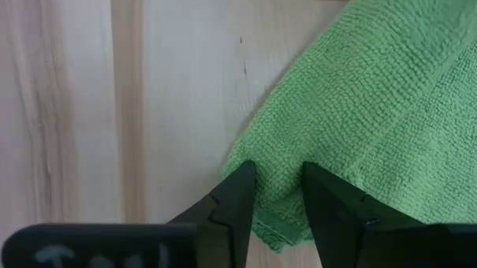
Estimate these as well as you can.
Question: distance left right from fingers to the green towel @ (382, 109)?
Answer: About 4.3 centimetres to the right.

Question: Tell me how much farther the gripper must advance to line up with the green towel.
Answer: 0.6 centimetres ahead.

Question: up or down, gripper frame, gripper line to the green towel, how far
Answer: It's 2.5 centimetres up.

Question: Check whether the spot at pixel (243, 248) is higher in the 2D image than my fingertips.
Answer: No.

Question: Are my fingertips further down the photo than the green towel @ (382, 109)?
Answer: Yes.

